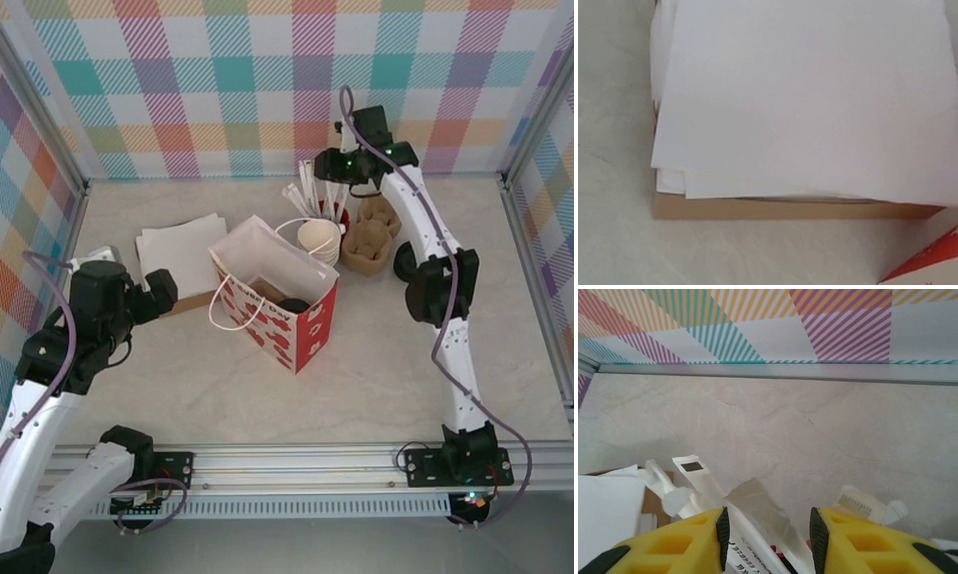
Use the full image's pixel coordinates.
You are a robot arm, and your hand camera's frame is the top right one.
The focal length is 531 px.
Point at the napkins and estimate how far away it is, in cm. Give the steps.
Position in the image: (807, 67)
Edge pixels: (651, 62), (953, 60)
Apparent span = sqrt((953 - 651)^2 + (62 - 60)^2) = 302 px
True span: about 21.3 cm
Distance from the camera = focal length * true span / apparent span = 531 * 21.3 / 302 = 37.5 cm
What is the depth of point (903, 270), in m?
0.346
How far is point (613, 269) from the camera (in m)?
0.328
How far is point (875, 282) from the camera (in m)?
0.371
